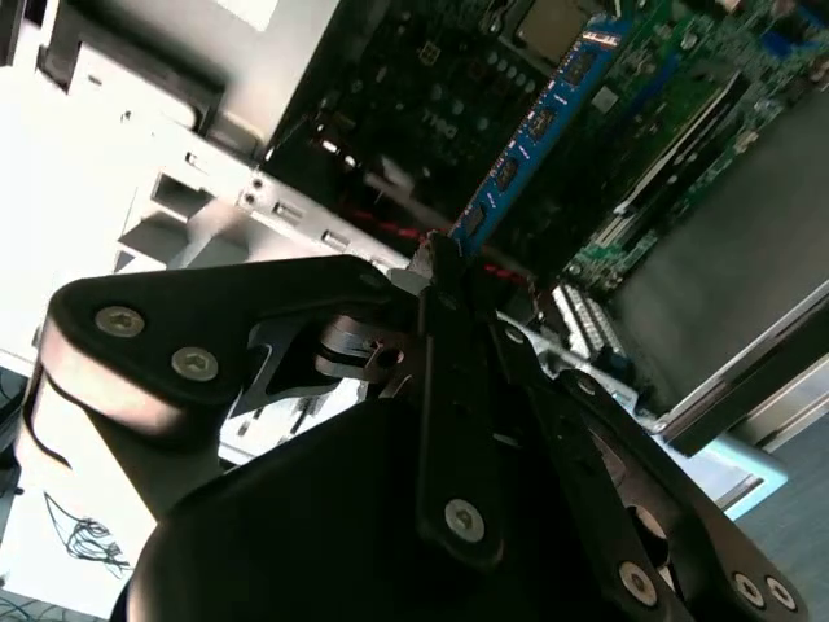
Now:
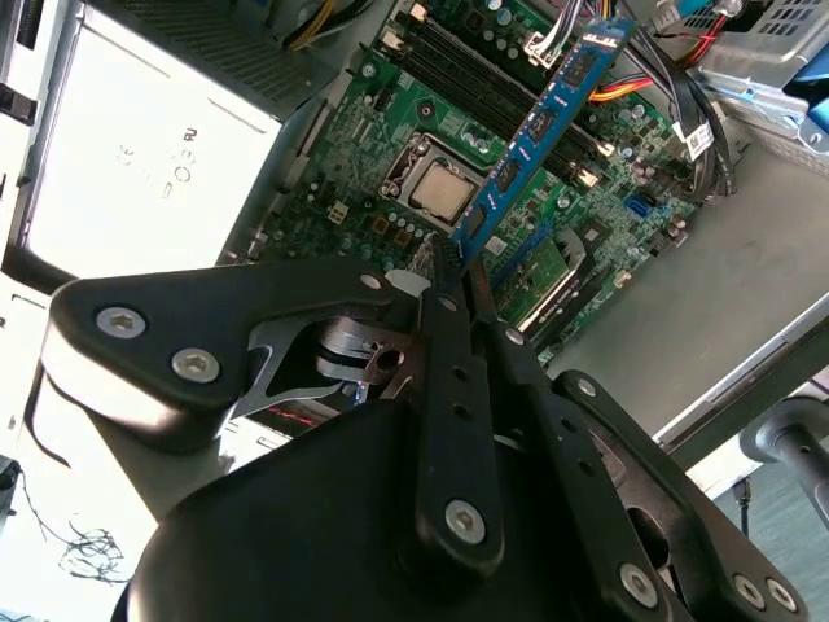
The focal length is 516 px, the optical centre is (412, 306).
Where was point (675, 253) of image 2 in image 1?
[818, 100]
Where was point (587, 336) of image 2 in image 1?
[697, 216]
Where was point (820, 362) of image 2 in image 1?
out of view
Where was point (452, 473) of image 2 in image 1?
on the gripper
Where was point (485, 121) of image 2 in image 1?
out of view
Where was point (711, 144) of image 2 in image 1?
out of view
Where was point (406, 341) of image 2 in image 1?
moved
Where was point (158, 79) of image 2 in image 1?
out of view
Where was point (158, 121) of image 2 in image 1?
out of view
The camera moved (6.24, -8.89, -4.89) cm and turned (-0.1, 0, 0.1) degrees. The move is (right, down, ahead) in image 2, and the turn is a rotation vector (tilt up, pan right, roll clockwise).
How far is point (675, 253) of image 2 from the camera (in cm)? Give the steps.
Same point in image 1: (818, 100)
Lens distortion: small
Corrected for the turn = (818, 100) rotated by (0.1, 0, -0.1) degrees = (818, 98)
Disparity in y = 98 - 253 = -155 px
Pixels from centre = 98 - 306 = -208 px
Depth = (focal length * move down - pixels from centre * move ahead) / disparity = (516 * (-8.89) - (-208) * (-4.89)) / (-155) = (-4587.24 - 1017.12) / (-155) = -5604.36 / (-155) = 36.2 cm
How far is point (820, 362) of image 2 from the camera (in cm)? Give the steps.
Same point in image 1: out of view, so can't triangulate
Depth by eye ≈ 23.1 cm
